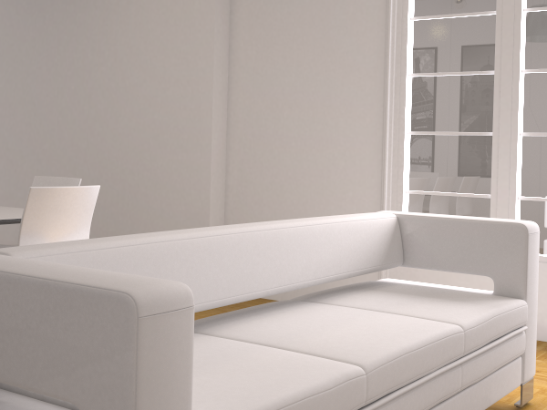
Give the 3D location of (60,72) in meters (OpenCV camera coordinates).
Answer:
(-1.93, -1.21, 7.35)

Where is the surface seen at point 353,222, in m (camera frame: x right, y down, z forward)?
(0.36, 0.08, 3.62)

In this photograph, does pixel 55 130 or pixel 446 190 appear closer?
pixel 446 190

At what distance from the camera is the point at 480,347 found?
3.18 metres

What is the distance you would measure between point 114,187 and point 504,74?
137 inches

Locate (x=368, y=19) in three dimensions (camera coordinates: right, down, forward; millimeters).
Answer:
(680, -1325, 5695)

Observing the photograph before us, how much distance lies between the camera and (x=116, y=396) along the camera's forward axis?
1.67 metres

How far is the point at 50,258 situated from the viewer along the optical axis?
226 centimetres

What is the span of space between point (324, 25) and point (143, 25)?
1.68 metres

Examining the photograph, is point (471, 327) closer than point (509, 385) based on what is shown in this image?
Yes

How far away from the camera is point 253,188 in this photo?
250 inches

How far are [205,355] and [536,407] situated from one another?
6.46ft

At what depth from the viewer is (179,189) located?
21.5ft

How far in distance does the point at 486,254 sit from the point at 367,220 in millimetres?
570

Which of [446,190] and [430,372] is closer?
[430,372]

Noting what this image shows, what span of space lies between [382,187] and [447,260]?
187 centimetres

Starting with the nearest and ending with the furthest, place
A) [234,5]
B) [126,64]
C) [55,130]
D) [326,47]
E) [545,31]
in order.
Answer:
[545,31], [326,47], [234,5], [126,64], [55,130]

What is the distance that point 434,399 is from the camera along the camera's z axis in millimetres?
2833

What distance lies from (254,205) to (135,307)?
471 cm

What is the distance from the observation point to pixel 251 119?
6337mm

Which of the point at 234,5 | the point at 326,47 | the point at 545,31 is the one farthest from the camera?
the point at 234,5

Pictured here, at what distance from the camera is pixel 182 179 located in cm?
653

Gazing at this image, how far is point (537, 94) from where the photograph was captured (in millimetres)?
5070
